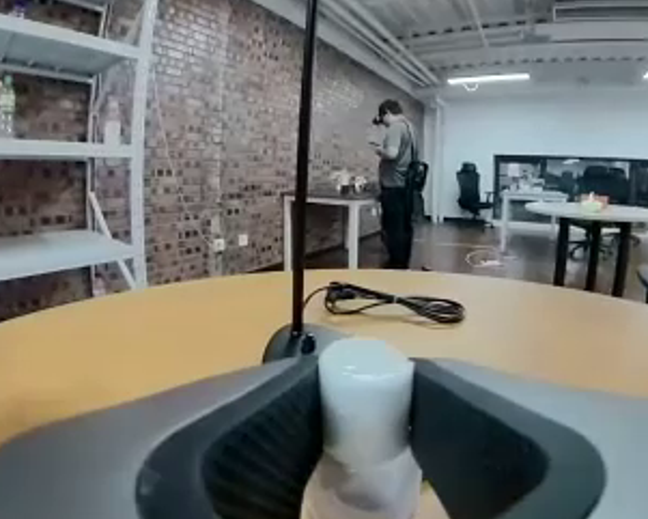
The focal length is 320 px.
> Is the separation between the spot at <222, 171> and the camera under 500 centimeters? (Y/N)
Y.
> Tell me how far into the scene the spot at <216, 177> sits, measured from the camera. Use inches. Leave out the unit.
91.5
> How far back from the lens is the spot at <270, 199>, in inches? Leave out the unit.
111.0
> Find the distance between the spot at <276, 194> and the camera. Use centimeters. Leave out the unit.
286.1
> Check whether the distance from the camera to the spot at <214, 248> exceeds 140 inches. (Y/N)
N.
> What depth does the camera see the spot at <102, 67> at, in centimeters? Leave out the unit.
126.2
